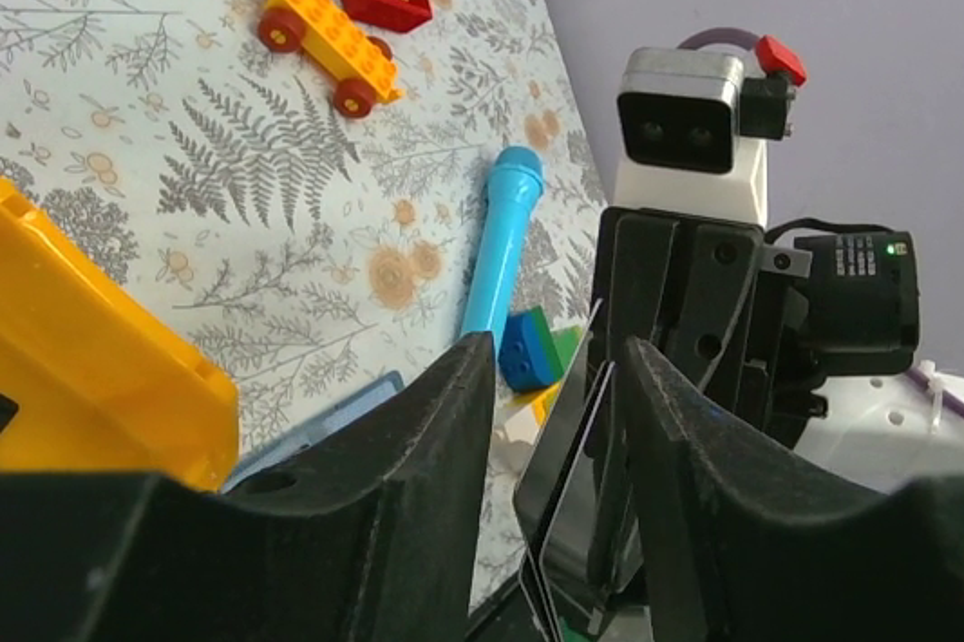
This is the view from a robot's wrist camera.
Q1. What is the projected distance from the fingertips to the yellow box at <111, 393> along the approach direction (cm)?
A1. Along the gripper's pointing direction, the yellow box at <111, 393> lies ahead of the fingertips by 7.0 cm.

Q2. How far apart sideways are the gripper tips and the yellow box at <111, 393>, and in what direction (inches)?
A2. Compared with the fingertips, the yellow box at <111, 393> sits off to the side by 7.7 in left.

